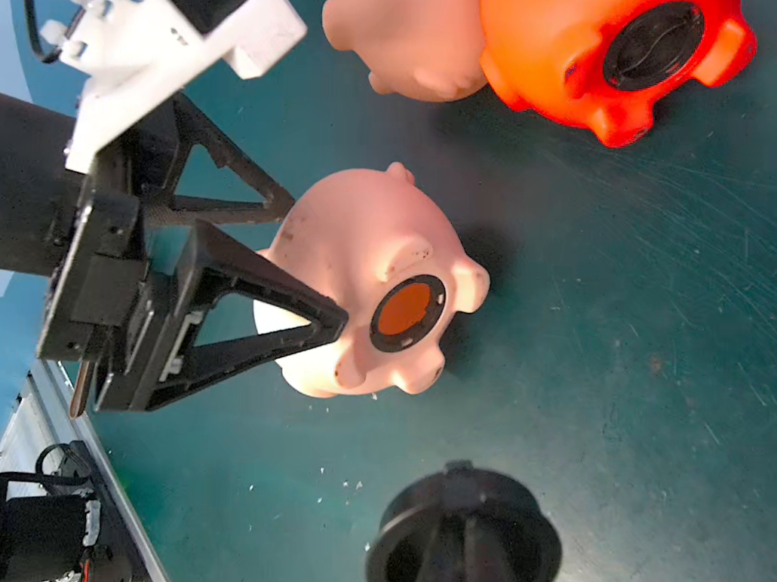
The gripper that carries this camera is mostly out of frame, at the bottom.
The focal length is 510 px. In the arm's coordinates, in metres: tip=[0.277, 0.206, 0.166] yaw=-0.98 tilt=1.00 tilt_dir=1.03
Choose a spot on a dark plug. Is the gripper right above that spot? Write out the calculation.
Dark plug: pixel (400, 561)
Spot straight below the gripper: (655, 523)
Error right in the image ≈ -0.010 m
Error up in the image ≈ -0.002 m
Image right, in the arm's axes = (cos(yaw), sin(yaw)) = (cos(-0.98), sin(-0.98)) = (0.557, -0.830)
Image up, in the arm's axes = (-sin(yaw), cos(yaw)) = (0.830, 0.557)
Move = error right × image right + error up × image up = -0.010 × (0.557, -0.830) + (-0.002) × (0.830, 0.557) = (-0.007, 0.007) m
New position = tip + move = (0.277, 0.206) + (-0.007, 0.007) = (0.270, 0.213) m
Length of the move = √((-0.007)² + 0.007²) = 0.010 m
Lined up (within 0.02 m)? 0.010 < 0.02, so yes
